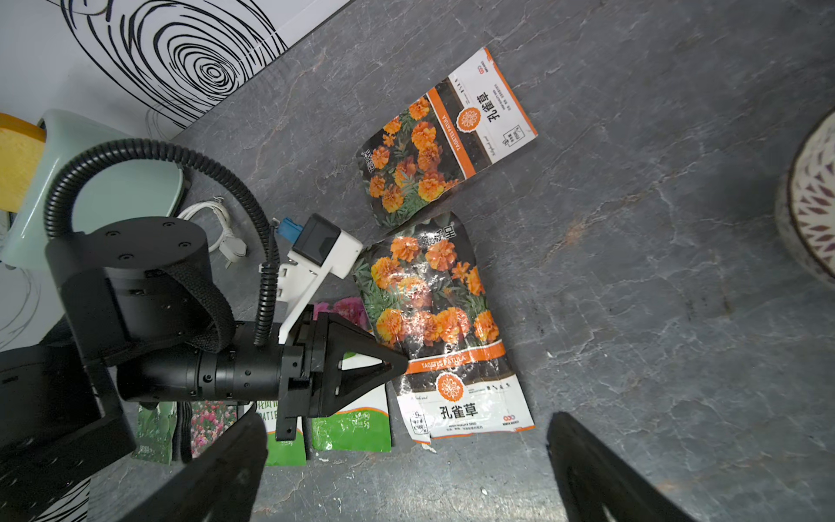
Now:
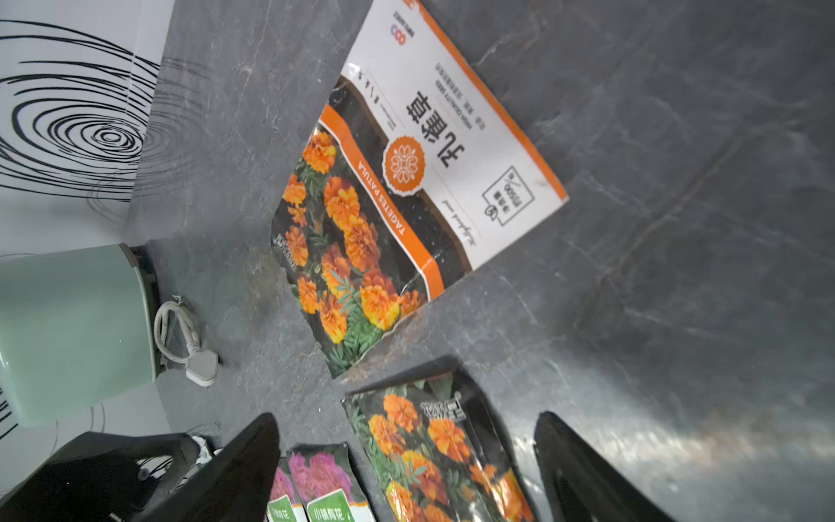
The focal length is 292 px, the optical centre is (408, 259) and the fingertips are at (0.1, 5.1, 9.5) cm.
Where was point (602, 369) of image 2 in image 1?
[538, 208]
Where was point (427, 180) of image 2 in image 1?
[479, 126]
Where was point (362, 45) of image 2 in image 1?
[461, 70]
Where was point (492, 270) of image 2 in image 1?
[499, 169]
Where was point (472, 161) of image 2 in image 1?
[501, 121]
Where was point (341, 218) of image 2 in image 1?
[420, 143]
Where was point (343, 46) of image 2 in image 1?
[449, 68]
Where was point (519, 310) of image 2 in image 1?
[508, 186]
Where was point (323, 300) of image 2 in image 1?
[388, 189]
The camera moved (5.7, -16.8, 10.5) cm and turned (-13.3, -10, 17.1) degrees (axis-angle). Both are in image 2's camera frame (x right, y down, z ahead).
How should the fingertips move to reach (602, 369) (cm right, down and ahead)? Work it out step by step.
In image 1: (538, 208)
Lens distortion: small
Corrected for the turn = (538, 208) rotated by (13.3, 10, -17.1) degrees = (583, 72)
Shift in y = 72 - 369 = -297 px
Pixels from centre = 72 - 259 = -187 px
Depth = (focal length * move down - pixels from centre * move ahead) / shift = (292 * (-16.8) - (-187) * 10.5) / (-297) = (-4905.6 - (-1963.5)) / (-297) = -2942.1 / (-297) = 9.9 cm
Right of the camera: about 6.6 cm
Down from the camera: about 3.5 cm
Offset = (right, down, depth) - fingertips = (6.6, 3.5, 9.9) - (0.1, 5.1, 9.5) = (6.5, -1.6, 0.4) cm
Would closing now pinch that exact spot? no
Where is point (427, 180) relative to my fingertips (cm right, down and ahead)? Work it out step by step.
In image 1: (479, 126)
Lens distortion: small, but non-square pixels can throw off triangulation
Depth by eye: about 12.9 cm
Right of the camera: about 0.8 cm
Down from the camera: about -3.3 cm
Offset = (right, down, depth) - fingertips = (0.8, -3.3, 12.9) - (0.1, 5.1, 9.5) = (0.7, -8.4, 3.4) cm
Would closing now pinch that exact spot? no
